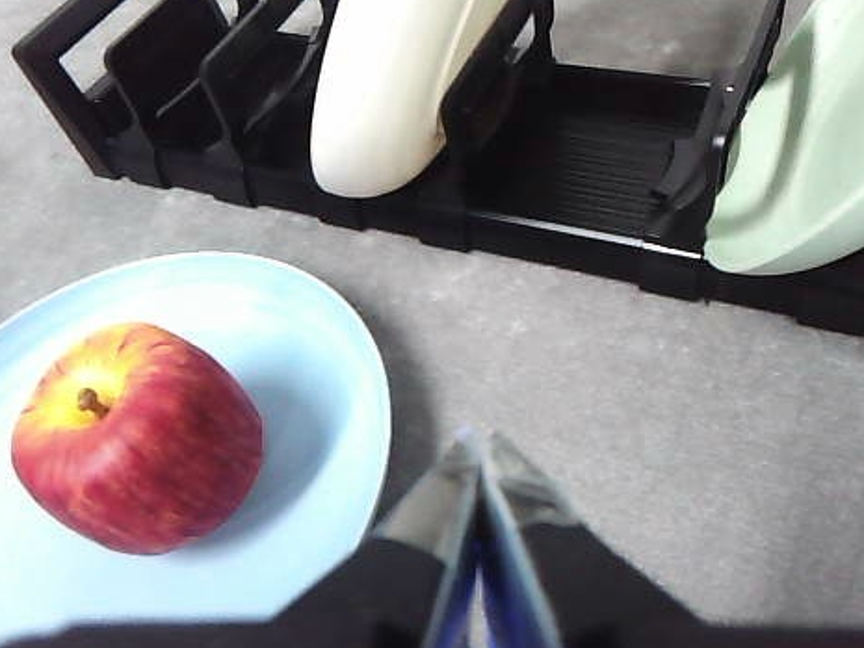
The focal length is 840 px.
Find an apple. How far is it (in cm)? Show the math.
Location: (138, 435)
Edges: (39, 381), (240, 501)
Apparent size = √((240 - 39)² + (501 - 381)²) = 234 px
Real size ≈ 7.3 cm
Depth = focal length · real size / apparent size = 840 · 7.3 / 234 = 26.2 cm
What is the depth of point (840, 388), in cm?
29.4
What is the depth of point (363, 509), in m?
0.286
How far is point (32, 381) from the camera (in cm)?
35.0
